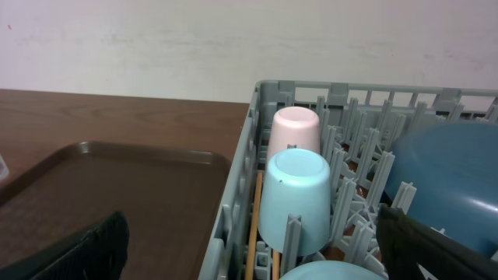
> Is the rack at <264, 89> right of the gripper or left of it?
Right.
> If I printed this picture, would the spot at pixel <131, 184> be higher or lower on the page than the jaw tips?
Higher.
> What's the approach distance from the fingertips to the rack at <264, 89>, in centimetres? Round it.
39 cm.
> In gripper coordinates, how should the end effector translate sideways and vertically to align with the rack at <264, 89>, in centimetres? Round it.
3 cm to the right and 4 cm down.
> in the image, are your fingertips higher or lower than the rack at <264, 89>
Lower.
